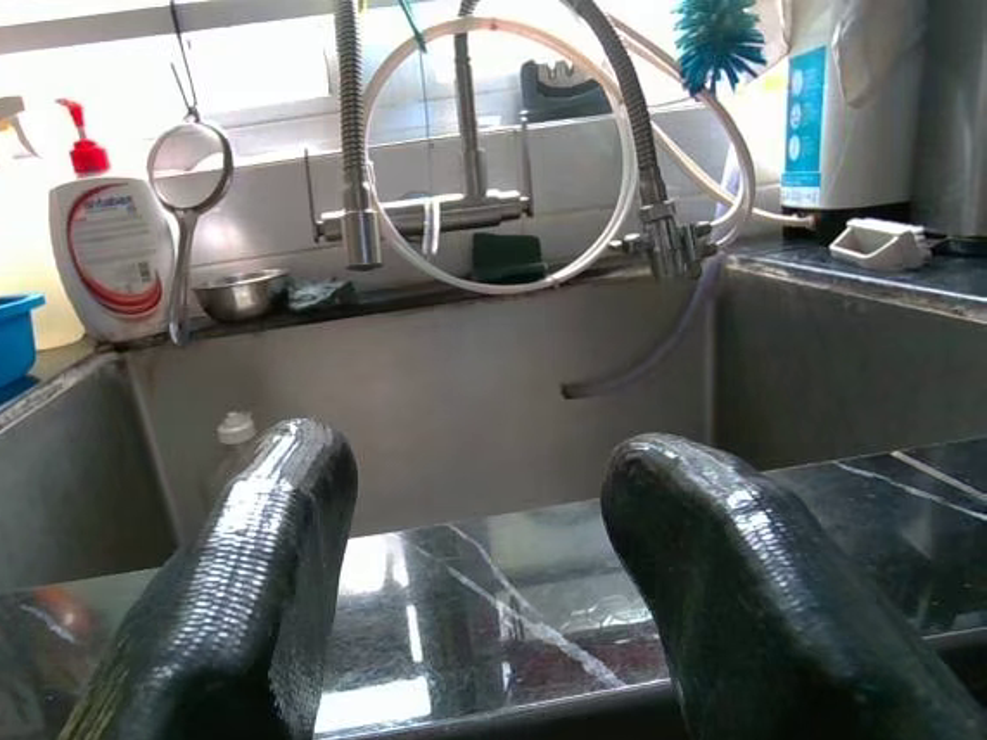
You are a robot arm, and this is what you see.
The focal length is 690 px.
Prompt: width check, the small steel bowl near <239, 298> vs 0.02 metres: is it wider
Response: Yes

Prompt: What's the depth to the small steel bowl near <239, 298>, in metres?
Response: Around 0.577 metres

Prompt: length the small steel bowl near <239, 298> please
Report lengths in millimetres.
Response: Around 71 millimetres

